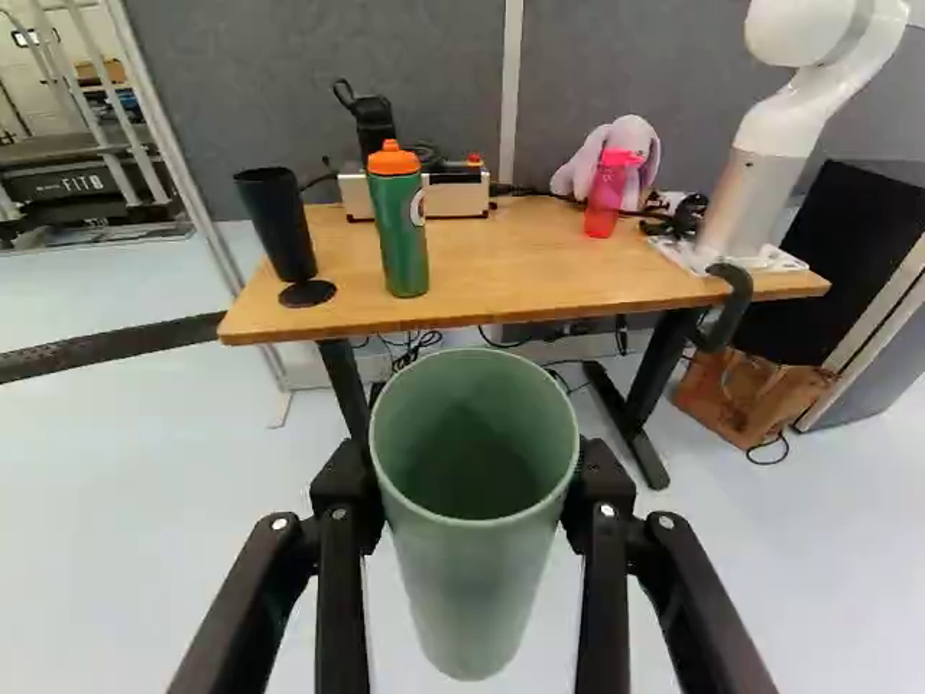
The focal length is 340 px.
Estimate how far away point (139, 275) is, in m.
2.09
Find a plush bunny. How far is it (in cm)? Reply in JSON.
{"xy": [630, 133], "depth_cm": 78.3}
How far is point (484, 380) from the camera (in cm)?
14.7
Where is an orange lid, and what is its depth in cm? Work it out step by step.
Pixel: (386, 162)
Endpoints: (369, 156), (415, 156)
Span in pixels = 415 - 369 = 46 px
True span ~ 6.1 cm
Depth = focal length * true span / span in pixels = 340 * 6.1 / 46 = 45.1 cm
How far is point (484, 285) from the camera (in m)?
0.62
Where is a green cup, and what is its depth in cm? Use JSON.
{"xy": [473, 430], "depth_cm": 16.2}
